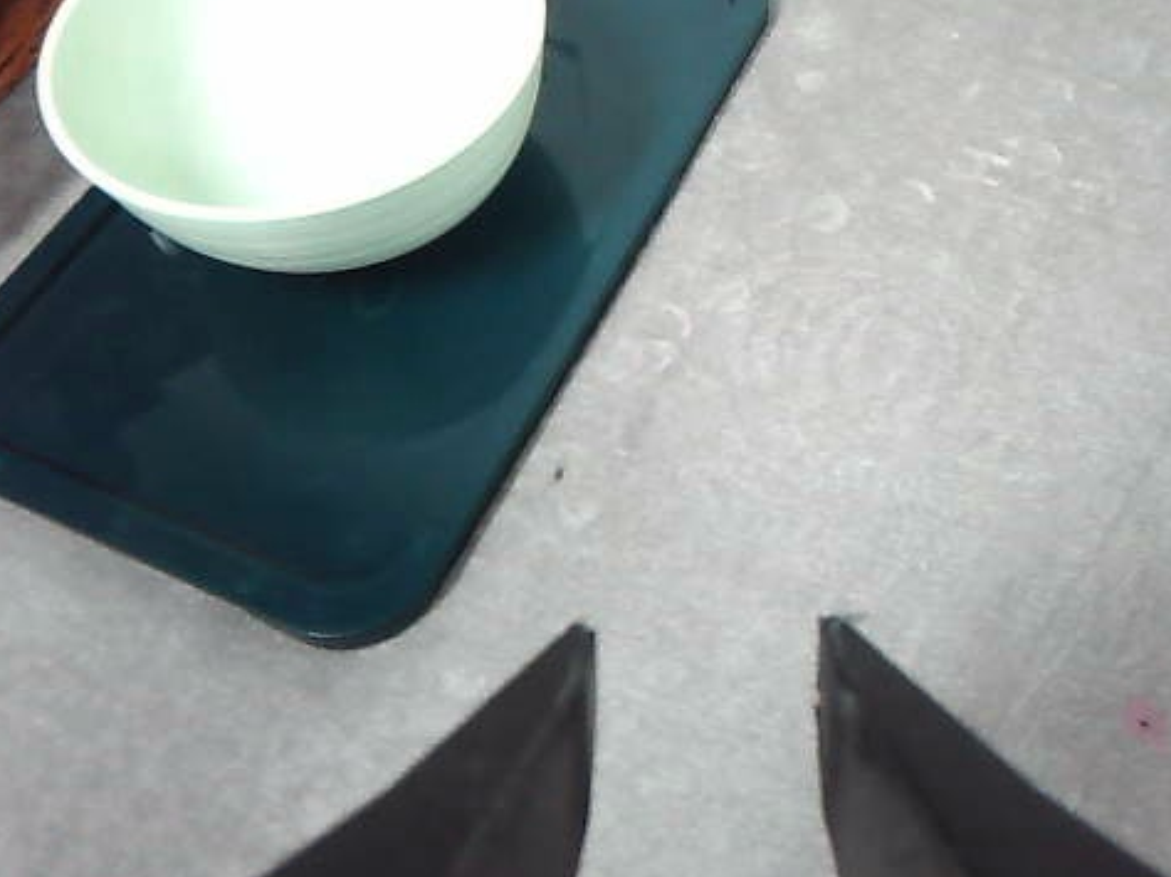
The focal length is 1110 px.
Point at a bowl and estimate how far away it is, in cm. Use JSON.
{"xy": [290, 72], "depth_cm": 34.8}
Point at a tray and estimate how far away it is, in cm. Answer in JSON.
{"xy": [295, 443], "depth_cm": 30.1}
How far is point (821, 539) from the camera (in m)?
0.290
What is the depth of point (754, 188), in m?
0.349
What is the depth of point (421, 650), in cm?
27.6
